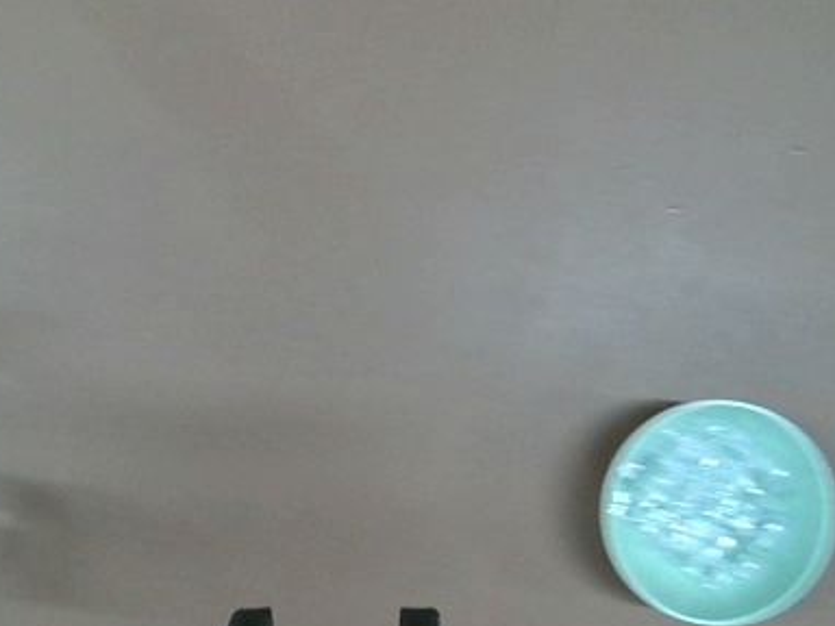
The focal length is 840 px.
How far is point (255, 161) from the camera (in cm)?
55.4
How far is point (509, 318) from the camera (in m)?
0.550
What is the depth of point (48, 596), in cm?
56.3
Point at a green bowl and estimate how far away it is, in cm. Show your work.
Pixel: (720, 498)
Edges: (719, 401), (719, 624)
Size in pixels = 624 - 401 = 223 px
Physical size: about 13.5 cm
Depth = focal length * physical size / size in pixels = 840 * 13.5 / 223 = 50.9 cm
